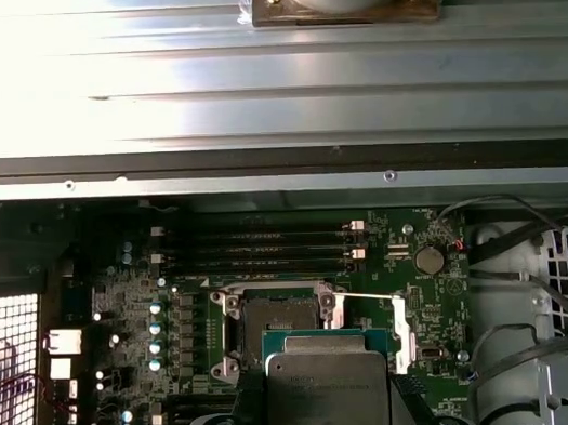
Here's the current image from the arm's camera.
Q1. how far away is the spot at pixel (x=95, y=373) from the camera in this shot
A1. 322 millimetres.

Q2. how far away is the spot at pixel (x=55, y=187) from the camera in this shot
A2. 187 millimetres.

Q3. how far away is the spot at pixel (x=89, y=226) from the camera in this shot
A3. 338 millimetres.

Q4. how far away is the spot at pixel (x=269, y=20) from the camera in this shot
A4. 360 millimetres.

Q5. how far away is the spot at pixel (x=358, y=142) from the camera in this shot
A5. 351 millimetres.

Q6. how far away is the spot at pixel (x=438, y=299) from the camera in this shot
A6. 316 millimetres.

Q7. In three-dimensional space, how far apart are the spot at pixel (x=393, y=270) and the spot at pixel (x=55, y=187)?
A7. 232 millimetres.

